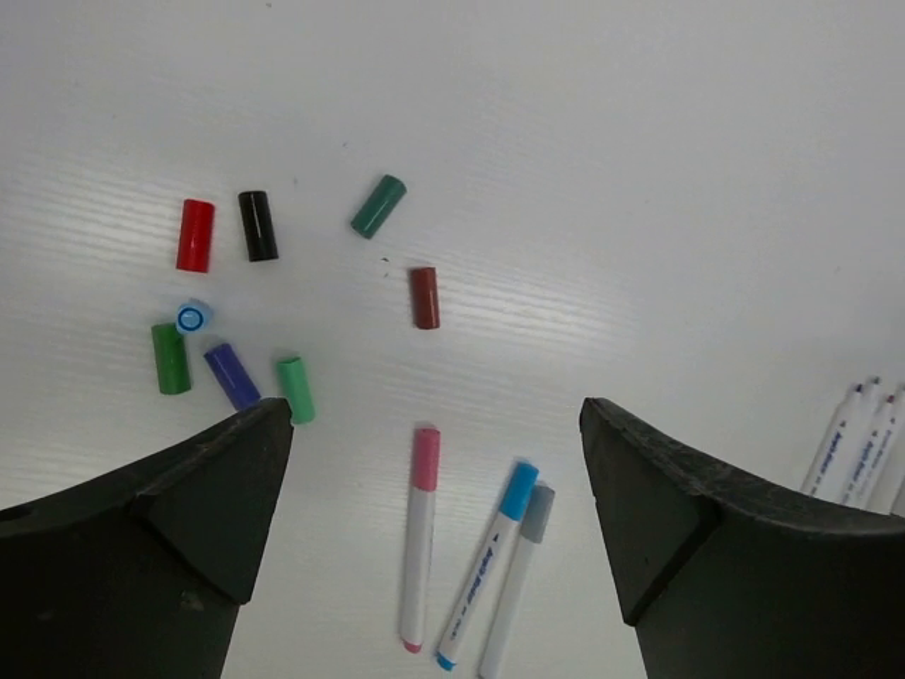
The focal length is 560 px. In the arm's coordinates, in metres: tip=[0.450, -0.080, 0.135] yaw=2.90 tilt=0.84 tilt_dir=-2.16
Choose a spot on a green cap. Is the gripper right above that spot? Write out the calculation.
Green cap: pixel (290, 368)
Where the gripper would land: (352, 353)
Offset right in the image: about -0.030 m
Offset up in the image: about -0.005 m
Image right, in the arm's axes = (cos(yaw), sin(yaw)) = (cos(2.90), sin(2.90)) = (-0.971, 0.239)
Image up, in the arm's axes = (-sin(yaw), cos(yaw)) = (-0.239, -0.971)
Move = offset right * image right + offset up * image up = -0.030 * (-0.971, 0.239) + (-0.005) * (-0.239, -0.971) = (0.030, -0.002) m
Target = tip + move = (0.450, -0.080) + (0.030, -0.002) = (0.480, -0.082) m
Distance to move = sqrt(0.030^2 + (-0.002)^2) = 0.030 m
Lined up (within 0.02 m)? 0.030 >= 0.02, so no
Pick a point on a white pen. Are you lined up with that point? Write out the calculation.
White pen: pixel (542, 495)
Where the gripper would land: (352, 353)
Offset right in the image: about 0.105 m
Offset up in the image: about -0.088 m
Image right, in the arm's axes = (cos(yaw), sin(yaw)) = (cos(2.90), sin(2.90)) = (-0.971, 0.239)
Image up, in the arm's axes = (-sin(yaw), cos(yaw)) = (-0.239, -0.971)
Move = offset right * image right + offset up * image up = 0.105 * (-0.971, 0.239) + (-0.088) * (-0.239, -0.971) = (-0.081, 0.111) m
Target = tip + move = (0.450, -0.080) + (-0.081, 0.111) = (0.369, 0.031) m
Distance to move = sqrt((-0.081)^2 + 0.111^2) = 0.137 m
Lined up (within 0.02 m)? 0.137 >= 0.02, so no
